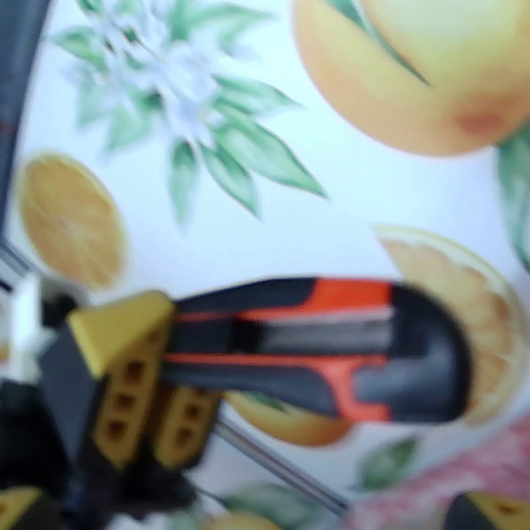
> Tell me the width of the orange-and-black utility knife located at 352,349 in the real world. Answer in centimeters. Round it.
Around 4 centimeters
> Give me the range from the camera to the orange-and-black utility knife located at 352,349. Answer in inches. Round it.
Around 5 inches
